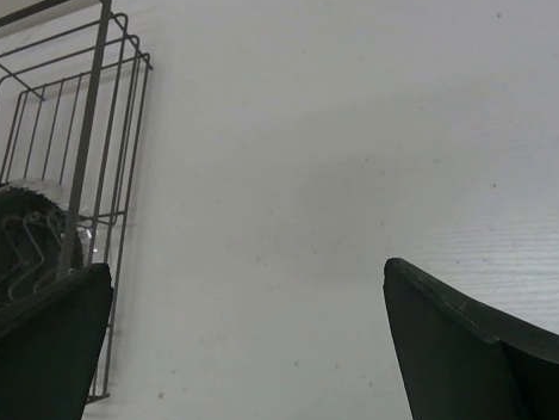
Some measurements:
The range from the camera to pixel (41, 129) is 58.3 cm.
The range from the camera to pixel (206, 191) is 45.3 cm.
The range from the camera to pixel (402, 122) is 39.9 cm.
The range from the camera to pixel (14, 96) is 63.2 cm.
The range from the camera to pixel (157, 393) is 40.4 cm.
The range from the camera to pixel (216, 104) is 48.4 cm.
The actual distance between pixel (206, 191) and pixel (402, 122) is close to 19.0 cm.
